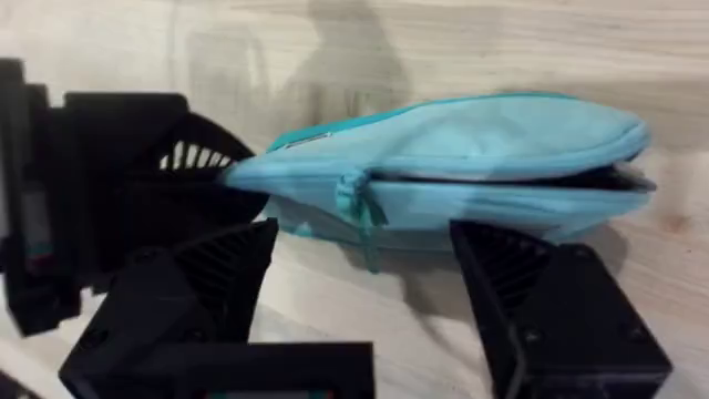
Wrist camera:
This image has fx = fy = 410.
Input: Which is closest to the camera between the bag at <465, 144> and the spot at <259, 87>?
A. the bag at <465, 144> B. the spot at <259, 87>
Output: A.
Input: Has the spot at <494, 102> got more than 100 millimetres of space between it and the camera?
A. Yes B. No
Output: A.
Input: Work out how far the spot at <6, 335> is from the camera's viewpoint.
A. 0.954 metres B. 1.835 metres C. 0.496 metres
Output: C.
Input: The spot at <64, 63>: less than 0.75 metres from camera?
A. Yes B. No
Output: A.
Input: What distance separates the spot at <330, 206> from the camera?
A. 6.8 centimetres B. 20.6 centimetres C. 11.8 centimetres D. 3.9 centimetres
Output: B.
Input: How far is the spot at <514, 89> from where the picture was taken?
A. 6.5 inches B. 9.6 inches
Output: B.
